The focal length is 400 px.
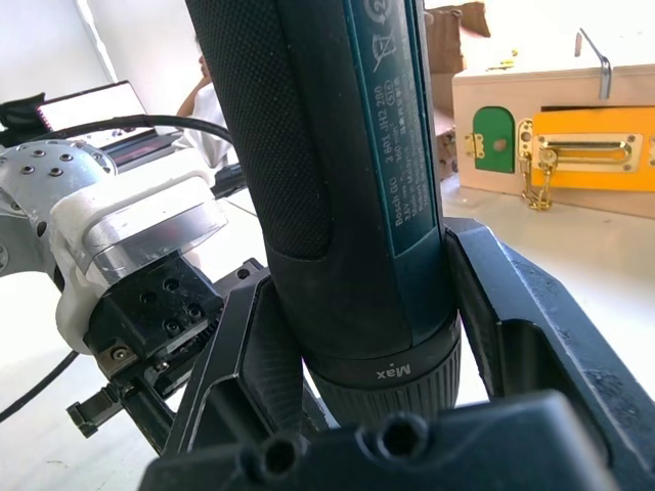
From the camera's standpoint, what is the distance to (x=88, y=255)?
0.373 ft

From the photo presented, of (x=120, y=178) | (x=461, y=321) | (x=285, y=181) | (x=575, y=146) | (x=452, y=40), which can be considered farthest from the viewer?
(x=452, y=40)

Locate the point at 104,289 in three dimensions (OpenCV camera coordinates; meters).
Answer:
(-0.073, 0.016, 0.130)

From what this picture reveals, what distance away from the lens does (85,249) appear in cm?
11.3

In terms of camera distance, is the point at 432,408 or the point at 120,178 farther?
the point at 120,178

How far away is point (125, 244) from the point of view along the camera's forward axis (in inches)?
4.76

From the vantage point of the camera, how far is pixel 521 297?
61mm

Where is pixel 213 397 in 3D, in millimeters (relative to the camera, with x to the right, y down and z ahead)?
(-18, 24, 62)

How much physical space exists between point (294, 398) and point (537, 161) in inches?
15.70

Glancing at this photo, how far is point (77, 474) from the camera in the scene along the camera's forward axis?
230 mm

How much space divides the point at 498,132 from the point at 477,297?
419 mm

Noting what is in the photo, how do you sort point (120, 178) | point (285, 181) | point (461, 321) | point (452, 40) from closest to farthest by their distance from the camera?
point (285, 181), point (461, 321), point (120, 178), point (452, 40)

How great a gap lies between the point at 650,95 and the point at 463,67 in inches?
11.27

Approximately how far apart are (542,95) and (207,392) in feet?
1.37

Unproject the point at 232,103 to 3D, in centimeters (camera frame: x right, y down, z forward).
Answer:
(-1.5, -2.1, 6.2)

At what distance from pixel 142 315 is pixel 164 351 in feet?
0.05

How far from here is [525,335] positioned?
0.191 feet

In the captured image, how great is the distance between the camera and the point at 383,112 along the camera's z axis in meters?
0.06

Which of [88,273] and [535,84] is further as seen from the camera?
[535,84]

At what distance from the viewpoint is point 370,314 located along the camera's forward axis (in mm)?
72

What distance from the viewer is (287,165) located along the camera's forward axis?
6.1 centimetres

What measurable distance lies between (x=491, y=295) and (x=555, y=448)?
25 millimetres

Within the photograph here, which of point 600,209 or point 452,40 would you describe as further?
point 452,40
